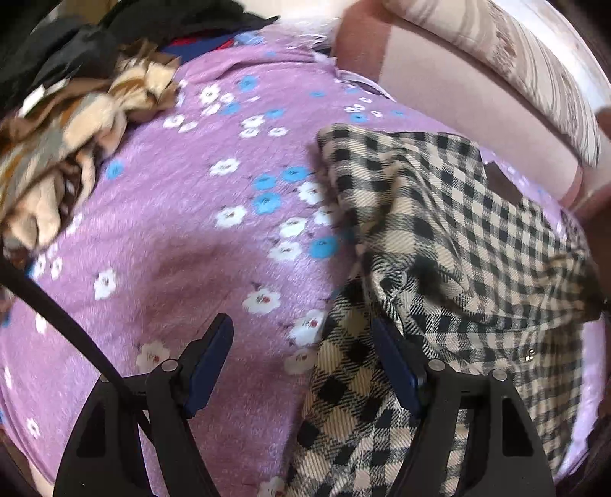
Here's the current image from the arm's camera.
Input: Any bedspread in view? Answer yes or no.
Output: Yes
Input: I'd like the distance from the camera to the surface at 300,380. No need to be exact. Write numbers in words.
Output: Twelve centimetres
